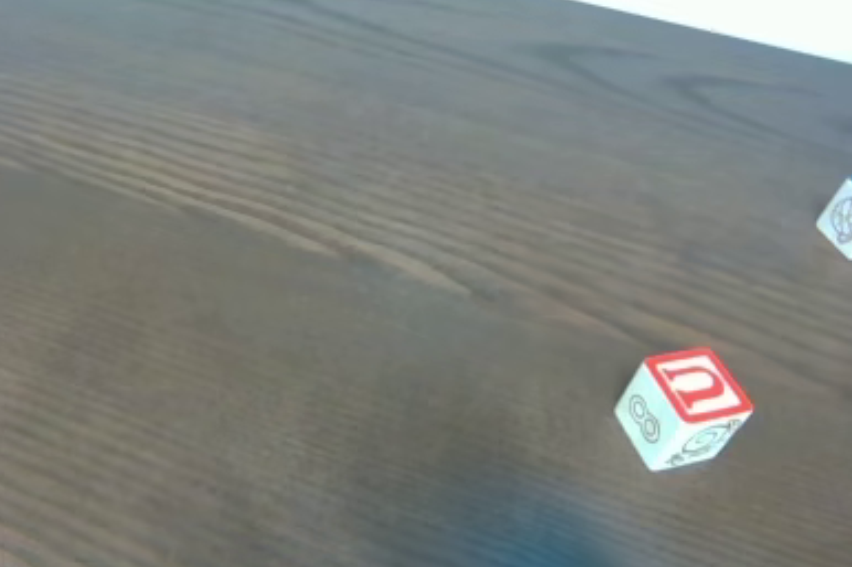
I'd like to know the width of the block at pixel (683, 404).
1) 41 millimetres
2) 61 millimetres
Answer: 1
